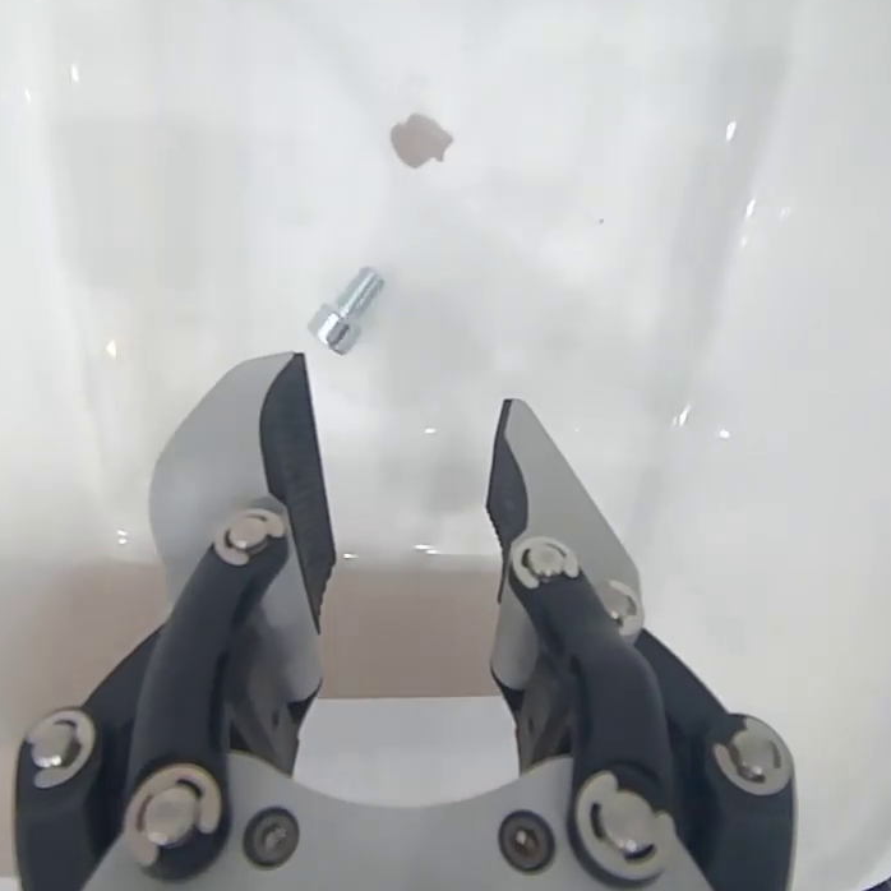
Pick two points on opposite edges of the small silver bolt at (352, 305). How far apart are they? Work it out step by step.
Actual span: about 2.4 cm
Endpoints: (323, 343), (379, 272)
Apparent span = sqrt((379 - 323)^2 + (343 - 272)^2) = 90 px
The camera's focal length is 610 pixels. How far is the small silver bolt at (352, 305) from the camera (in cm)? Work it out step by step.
Depth = focal length * actual span / apparent span = 610 * 2.4 / 90 = 16.3 cm
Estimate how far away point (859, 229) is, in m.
0.164
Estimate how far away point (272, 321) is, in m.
0.160
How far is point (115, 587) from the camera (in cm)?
19.2
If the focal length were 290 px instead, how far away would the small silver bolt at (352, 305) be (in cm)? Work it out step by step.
Depth = focal length * actual span / apparent span = 290 * 2.4 / 90 = 7.7 cm
